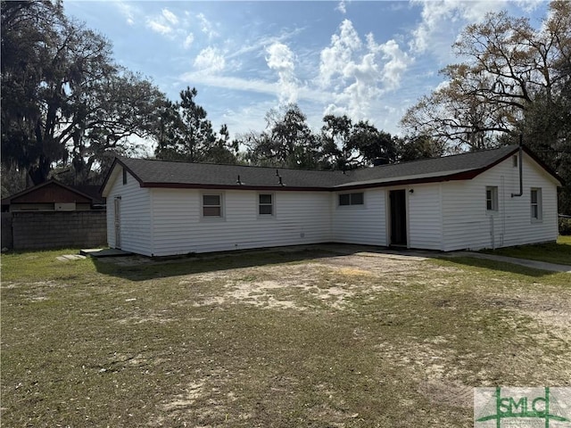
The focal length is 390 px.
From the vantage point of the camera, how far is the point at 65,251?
15156 mm

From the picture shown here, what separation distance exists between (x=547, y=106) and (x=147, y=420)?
25.1 meters

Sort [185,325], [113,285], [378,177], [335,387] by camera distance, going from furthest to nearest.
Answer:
[378,177], [113,285], [185,325], [335,387]

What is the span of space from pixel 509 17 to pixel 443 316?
29544 mm

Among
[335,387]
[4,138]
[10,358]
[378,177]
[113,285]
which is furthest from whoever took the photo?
[4,138]

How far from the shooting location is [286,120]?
40.0 m

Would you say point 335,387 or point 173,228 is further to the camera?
point 173,228

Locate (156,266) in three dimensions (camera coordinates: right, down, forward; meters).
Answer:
(-3.50, 1.42, 10.51)

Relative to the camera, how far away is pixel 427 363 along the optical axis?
3711 mm

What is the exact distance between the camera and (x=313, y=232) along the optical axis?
15.8m

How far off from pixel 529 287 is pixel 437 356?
435cm

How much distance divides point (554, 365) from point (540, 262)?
8020mm

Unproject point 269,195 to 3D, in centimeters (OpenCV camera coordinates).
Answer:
(-59, -69, 1468)

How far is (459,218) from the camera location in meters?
12.3

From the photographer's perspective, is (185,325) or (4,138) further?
(4,138)

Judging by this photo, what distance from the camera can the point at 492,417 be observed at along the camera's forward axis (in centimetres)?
278

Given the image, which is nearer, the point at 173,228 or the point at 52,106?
the point at 173,228

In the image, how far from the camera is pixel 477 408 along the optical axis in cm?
289

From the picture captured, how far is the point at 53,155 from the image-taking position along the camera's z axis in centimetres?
2673

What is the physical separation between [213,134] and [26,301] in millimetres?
28475

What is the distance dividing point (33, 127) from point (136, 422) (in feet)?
98.3

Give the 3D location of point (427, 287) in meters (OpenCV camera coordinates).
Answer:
(2.63, 1.36, 7.17)

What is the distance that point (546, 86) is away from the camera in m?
25.1
